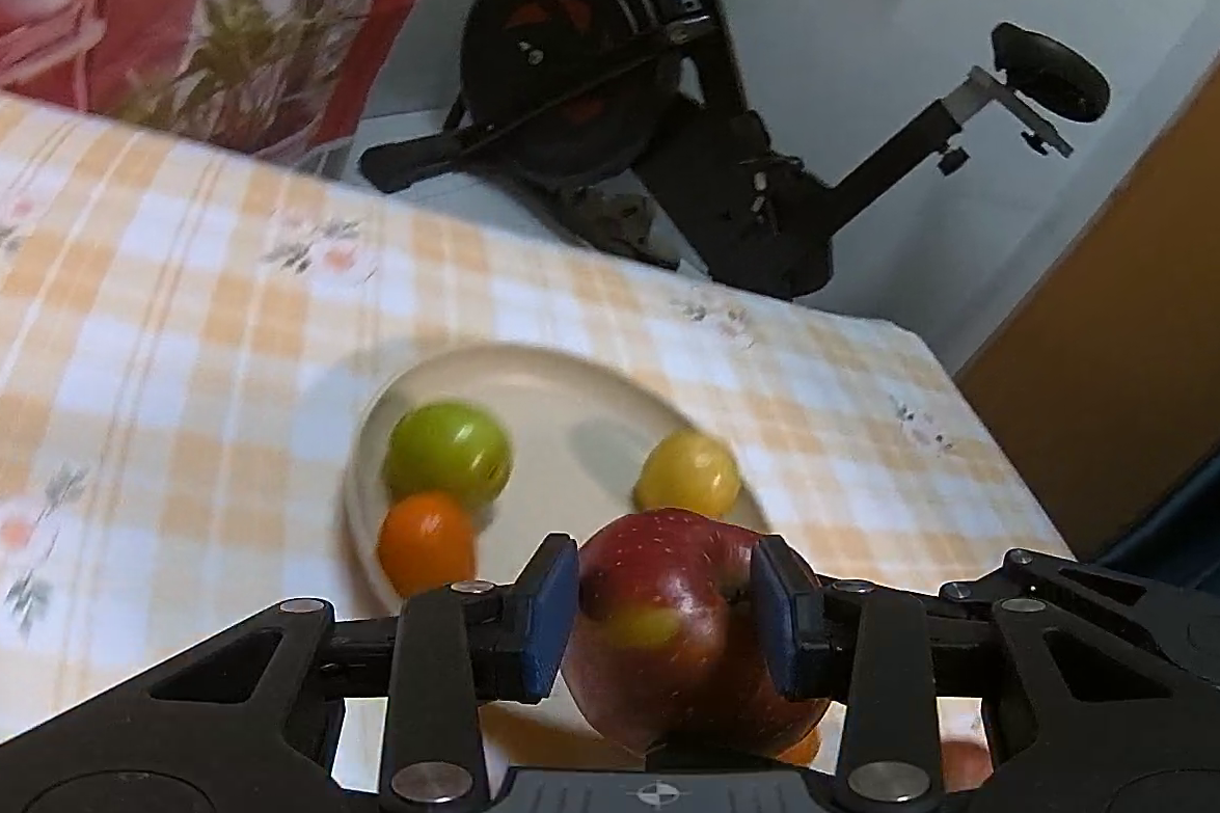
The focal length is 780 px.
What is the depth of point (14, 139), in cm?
30.9
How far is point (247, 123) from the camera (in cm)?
77.6
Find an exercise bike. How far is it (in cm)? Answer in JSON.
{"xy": [580, 38], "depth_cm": 129.4}
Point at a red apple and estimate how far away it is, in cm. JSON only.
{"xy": [661, 657], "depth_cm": 15.0}
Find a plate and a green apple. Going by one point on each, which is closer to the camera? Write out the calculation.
Plate: pixel (580, 423), depth ≈ 37.9 cm
Green apple: pixel (448, 446), depth ≈ 28.1 cm
Compare the depths: 28.1 < 37.9
Answer: green apple
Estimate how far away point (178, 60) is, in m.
0.615
